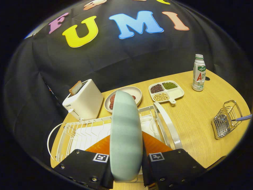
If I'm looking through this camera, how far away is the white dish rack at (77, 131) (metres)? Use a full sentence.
The depth of the white dish rack at (77, 131) is 0.330 m.
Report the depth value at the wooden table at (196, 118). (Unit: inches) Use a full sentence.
The depth of the wooden table at (196, 118) is 8.6 in.
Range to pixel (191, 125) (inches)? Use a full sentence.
The estimated depth of pixel (191, 125) from the camera is 8.1 in.
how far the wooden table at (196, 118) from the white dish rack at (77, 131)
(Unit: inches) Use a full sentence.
From the wooden table at (196, 118) to the white dish rack at (77, 131) it is 19.9 in.
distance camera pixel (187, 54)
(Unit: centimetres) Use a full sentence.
Seen from the camera, pixel (187, 54) lies at a depth of 54.0 cm.
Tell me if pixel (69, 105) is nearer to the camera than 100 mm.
No
